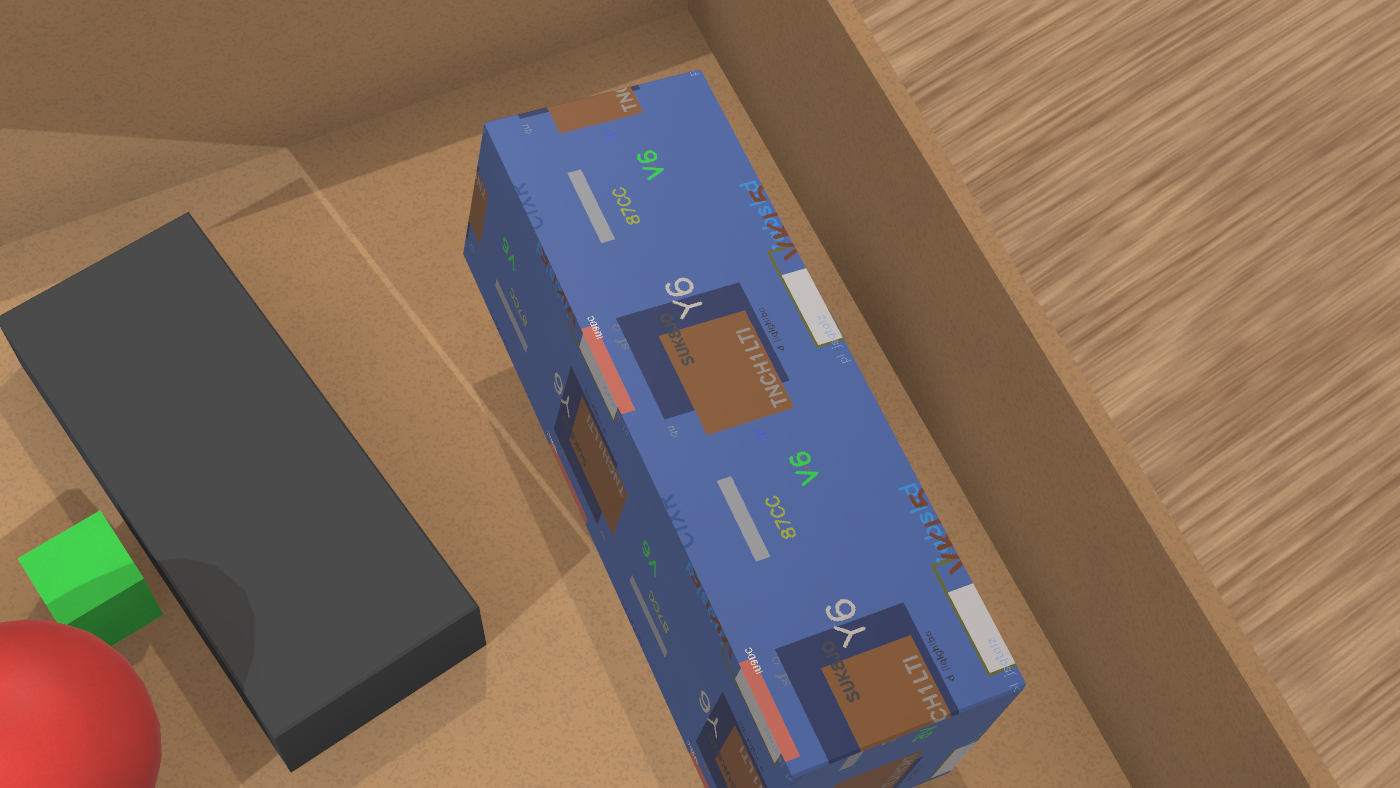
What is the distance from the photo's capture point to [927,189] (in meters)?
0.611

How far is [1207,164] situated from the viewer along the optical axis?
75.2cm

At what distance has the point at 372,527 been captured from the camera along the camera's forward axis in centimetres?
63.7

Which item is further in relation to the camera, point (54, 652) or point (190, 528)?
point (190, 528)

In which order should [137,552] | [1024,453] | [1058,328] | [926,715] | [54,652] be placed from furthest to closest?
[1058,328], [137,552], [1024,453], [54,652], [926,715]

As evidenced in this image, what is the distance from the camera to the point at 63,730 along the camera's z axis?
1.841 feet

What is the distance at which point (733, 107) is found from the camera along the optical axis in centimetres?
75.7

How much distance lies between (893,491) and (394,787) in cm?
18.5

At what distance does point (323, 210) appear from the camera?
2.402 ft

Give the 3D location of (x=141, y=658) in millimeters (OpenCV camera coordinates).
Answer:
(-176, 83, 649)

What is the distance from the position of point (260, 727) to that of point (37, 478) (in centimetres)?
11.9

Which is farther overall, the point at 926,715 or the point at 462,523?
the point at 462,523

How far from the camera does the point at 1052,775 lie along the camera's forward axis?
0.635 metres

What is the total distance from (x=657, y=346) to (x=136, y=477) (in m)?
0.182

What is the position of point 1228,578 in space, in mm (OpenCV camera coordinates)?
(172, 60, 672)

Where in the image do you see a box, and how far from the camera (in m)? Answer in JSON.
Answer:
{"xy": [244, 489], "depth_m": 0.642}

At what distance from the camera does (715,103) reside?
2.043 ft

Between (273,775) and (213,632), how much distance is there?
0.049 meters
